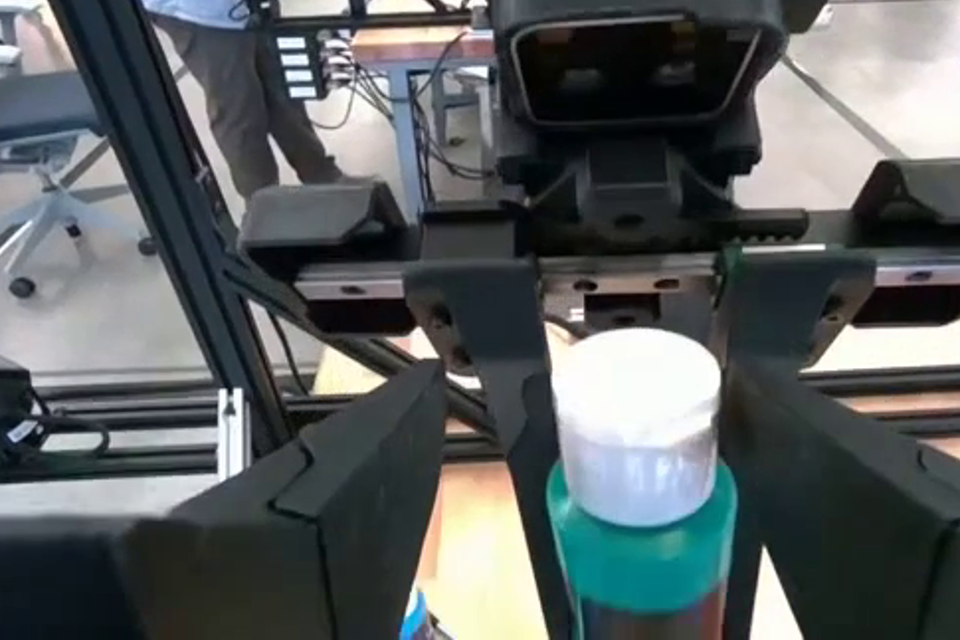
What's the white cap's width, in centimeters? Leave out the unit. 2.4
How far is the white cap from me, looking through this camera, in centimeters? Leave out the unit. 10.4
